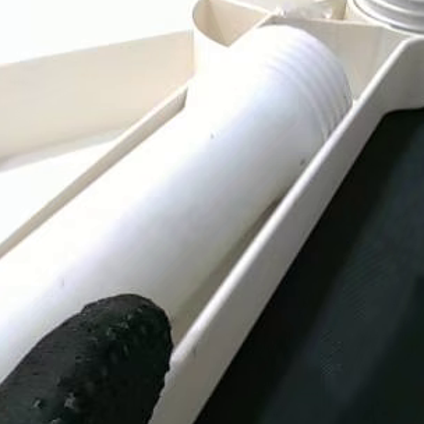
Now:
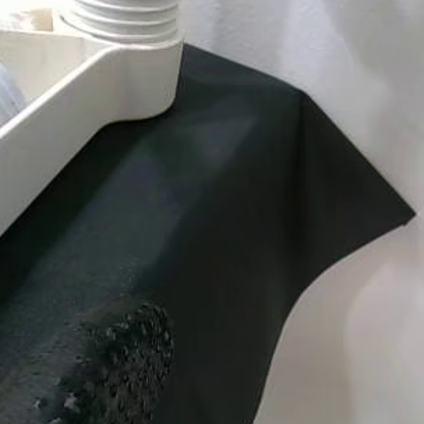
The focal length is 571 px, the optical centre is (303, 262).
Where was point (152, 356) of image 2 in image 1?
on the gripper
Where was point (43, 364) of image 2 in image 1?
on the gripper
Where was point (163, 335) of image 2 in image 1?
on the gripper
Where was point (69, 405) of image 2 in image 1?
on the gripper
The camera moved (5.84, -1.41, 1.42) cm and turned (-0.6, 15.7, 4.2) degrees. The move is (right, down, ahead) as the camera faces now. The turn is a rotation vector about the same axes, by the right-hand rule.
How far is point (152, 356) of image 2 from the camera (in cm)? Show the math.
Same point in image 1: it moves with the camera, so can't triangulate
Estimated depth ≈ 8.9 cm
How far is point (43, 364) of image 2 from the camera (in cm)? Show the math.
Same point in image 1: it moves with the camera, so can't triangulate
Estimated depth ≈ 7.1 cm
